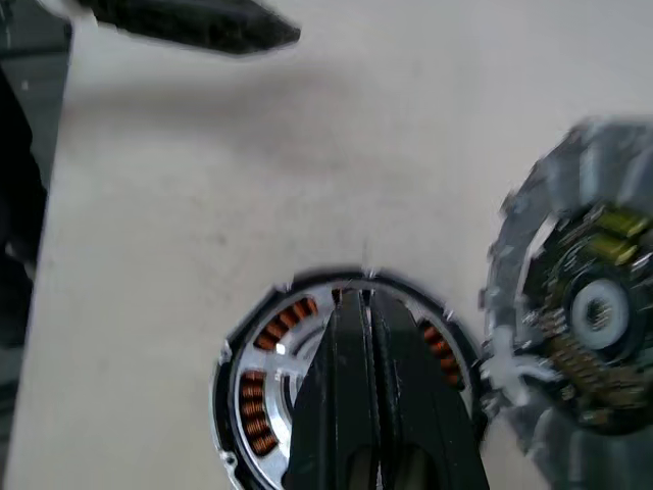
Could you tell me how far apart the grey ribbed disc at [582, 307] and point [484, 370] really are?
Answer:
1.6in
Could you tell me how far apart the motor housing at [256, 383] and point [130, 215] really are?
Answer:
4.7in
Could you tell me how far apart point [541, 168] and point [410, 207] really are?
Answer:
3.7in
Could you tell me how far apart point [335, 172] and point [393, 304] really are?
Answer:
5.7in
